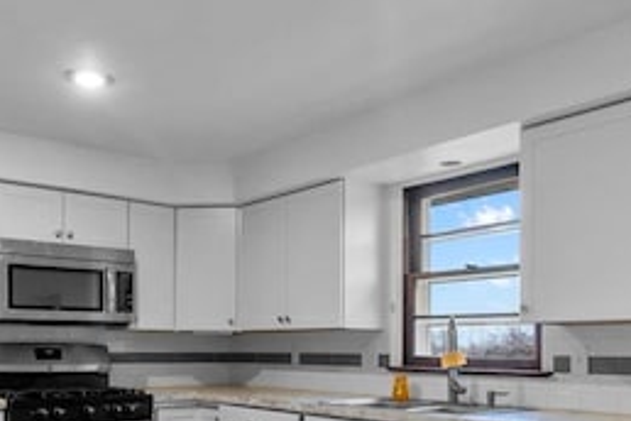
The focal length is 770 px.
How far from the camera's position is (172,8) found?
2869 mm

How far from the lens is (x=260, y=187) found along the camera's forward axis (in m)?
4.82

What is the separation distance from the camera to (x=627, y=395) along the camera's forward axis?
3048 millimetres

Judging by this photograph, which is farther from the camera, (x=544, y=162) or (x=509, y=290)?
(x=509, y=290)

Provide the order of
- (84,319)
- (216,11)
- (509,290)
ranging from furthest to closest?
(84,319) > (509,290) > (216,11)

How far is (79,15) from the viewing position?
115 inches

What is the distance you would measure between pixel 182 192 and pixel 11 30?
2050 millimetres

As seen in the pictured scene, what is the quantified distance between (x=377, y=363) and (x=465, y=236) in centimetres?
90

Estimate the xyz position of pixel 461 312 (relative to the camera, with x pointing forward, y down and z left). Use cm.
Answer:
(402, 54, -77)

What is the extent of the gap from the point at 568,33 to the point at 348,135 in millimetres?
1398

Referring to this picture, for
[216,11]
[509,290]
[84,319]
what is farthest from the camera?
[84,319]

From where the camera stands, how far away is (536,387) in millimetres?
3398

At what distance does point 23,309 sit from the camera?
14.0 ft

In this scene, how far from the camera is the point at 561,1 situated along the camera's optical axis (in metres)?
2.77

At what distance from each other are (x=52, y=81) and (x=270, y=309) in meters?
1.85

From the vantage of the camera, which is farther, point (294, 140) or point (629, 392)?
point (294, 140)

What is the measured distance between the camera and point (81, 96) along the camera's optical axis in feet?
12.4

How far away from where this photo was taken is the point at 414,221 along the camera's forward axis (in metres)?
4.41

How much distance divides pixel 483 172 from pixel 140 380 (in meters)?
2.60

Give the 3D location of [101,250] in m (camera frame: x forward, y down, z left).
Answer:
(4.63, 0.26, 1.27)

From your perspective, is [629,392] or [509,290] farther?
[509,290]

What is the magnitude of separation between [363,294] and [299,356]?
0.85 metres

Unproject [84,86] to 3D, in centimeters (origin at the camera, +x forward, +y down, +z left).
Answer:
(364, -54, 105)
